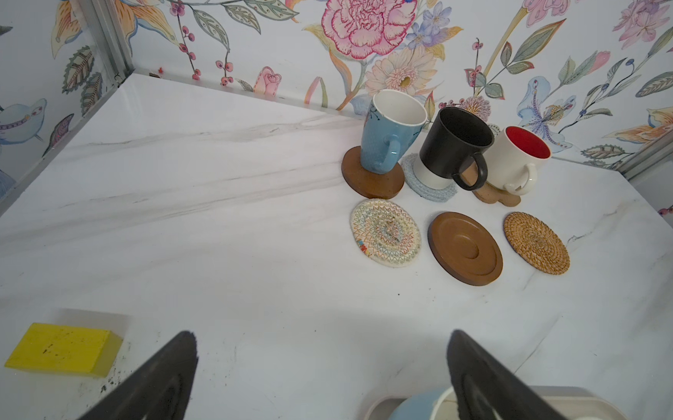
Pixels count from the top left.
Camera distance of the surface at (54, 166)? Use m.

0.306 m.

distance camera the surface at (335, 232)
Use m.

0.359 m.

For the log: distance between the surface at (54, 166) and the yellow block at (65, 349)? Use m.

0.237 m.

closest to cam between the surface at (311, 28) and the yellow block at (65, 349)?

The yellow block at (65, 349).

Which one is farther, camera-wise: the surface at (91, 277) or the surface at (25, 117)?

The surface at (25, 117).

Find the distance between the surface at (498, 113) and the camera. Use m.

0.598 m.

